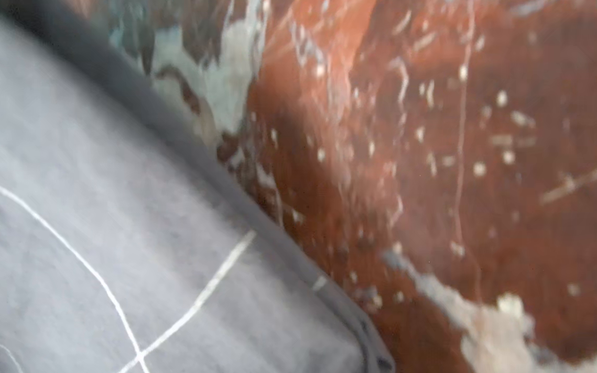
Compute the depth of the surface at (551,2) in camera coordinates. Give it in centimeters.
6.3
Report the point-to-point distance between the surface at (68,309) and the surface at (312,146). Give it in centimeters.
9.8
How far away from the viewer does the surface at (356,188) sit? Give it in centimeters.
8.7
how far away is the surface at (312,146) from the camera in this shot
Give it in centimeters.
9.2
